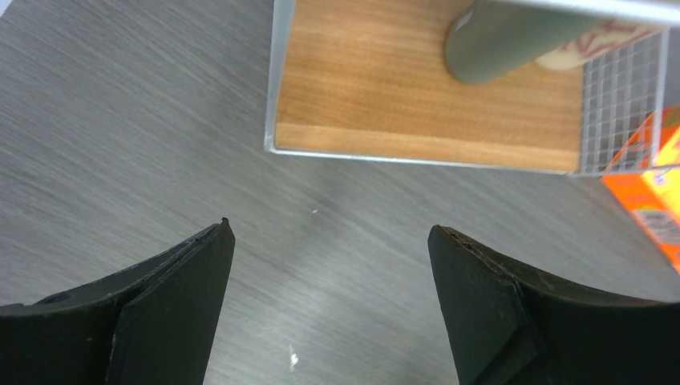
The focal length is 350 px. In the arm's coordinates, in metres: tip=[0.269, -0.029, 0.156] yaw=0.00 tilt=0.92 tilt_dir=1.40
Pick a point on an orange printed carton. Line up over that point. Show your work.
Orange printed carton: pixel (645, 192)
Where the gripper would land: (297, 219)
Error right in the image ≈ 0.327 m
Error up in the image ≈ 0.024 m
Image right, in the arm's axes = (cos(yaw), sin(yaw)) = (cos(0.00), sin(0.00)) = (1.000, 0.000)
Image up, in the arm's axes = (-sin(yaw), cos(yaw)) = (0.000, 1.000)
Move = error right × image right + error up × image up = 0.327 × (1.000, 0.000) + 0.024 × (0.000, 1.000) = (0.327, 0.024) m
Goal = tip + move = (0.269, -0.029) + (0.327, 0.024) = (0.596, -0.005) m
Distance to move = √(0.327² + 0.024²) = 0.328 m
Lined up before the move (within 0.02 m)? 0.328 ≥ 0.02, so no
